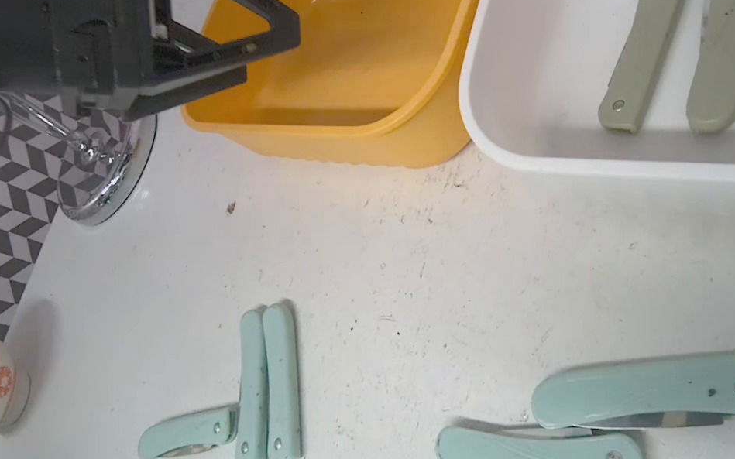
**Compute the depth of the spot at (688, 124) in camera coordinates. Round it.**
25 cm

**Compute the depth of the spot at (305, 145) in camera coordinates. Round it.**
34 cm

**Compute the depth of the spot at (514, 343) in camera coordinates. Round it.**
26 cm

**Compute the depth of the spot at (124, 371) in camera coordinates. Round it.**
44 cm

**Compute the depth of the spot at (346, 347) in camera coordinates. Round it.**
31 cm

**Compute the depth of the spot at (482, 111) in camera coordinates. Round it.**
26 cm

